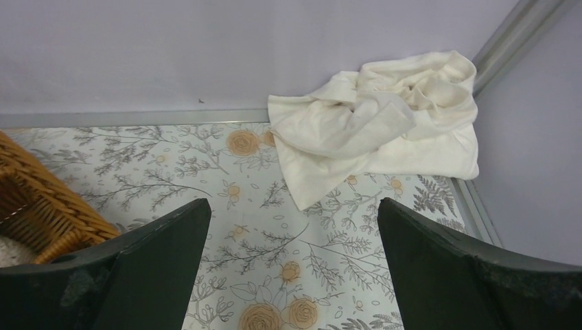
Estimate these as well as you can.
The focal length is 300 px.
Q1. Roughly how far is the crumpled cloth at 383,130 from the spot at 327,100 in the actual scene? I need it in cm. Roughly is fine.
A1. 12 cm

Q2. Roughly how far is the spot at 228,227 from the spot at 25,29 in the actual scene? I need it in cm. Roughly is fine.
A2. 27 cm

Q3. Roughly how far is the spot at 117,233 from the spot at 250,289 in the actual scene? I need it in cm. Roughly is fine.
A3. 13 cm

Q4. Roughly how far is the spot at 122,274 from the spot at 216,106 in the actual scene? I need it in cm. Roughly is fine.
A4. 35 cm

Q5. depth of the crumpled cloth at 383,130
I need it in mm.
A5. 282 mm

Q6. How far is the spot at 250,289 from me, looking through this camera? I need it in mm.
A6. 283 mm

